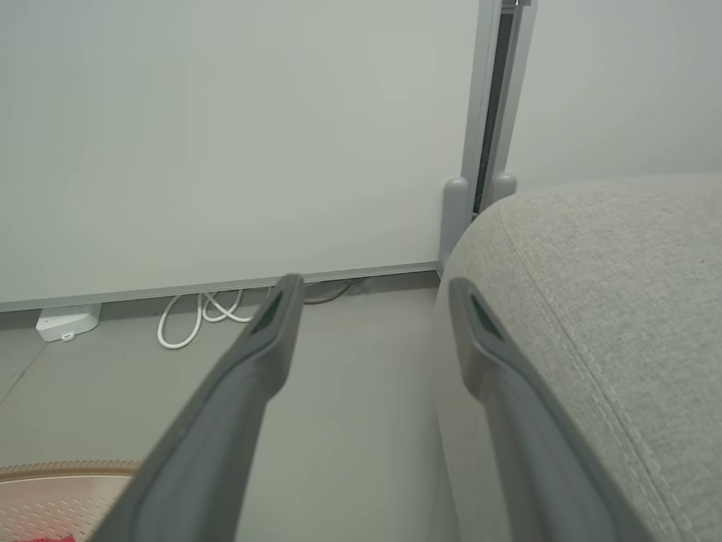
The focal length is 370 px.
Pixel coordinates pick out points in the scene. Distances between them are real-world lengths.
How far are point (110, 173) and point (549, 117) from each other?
2.071ft

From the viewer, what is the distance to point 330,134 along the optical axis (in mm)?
510

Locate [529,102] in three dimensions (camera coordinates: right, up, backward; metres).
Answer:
(0.240, 0.241, -0.504)

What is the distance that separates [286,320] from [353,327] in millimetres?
578

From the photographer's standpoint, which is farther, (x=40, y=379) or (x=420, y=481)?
(x=40, y=379)

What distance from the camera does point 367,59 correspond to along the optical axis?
1.497 ft

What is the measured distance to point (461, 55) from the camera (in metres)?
0.461

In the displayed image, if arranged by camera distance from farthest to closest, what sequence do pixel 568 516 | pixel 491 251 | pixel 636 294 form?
pixel 491 251
pixel 636 294
pixel 568 516

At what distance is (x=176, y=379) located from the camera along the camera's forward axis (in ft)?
1.939

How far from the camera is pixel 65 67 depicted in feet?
1.426

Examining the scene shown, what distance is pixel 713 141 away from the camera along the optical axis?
55.5 cm

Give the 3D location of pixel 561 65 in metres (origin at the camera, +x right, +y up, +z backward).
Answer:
(0.272, 0.279, -0.475)

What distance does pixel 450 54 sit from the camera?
45.8 centimetres

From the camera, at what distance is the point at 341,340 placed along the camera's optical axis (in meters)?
0.635

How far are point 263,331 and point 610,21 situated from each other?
1.977 feet

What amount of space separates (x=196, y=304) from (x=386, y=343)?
1.244 feet

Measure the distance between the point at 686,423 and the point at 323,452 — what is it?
0.431 m

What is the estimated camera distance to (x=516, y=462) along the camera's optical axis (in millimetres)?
60

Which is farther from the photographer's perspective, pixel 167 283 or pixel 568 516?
pixel 167 283

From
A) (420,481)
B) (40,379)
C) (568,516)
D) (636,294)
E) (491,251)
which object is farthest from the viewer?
(40,379)

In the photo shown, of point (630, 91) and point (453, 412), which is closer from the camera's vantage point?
point (453, 412)

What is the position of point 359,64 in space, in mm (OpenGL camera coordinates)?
(-2, 261, -459)

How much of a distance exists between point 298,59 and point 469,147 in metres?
0.265
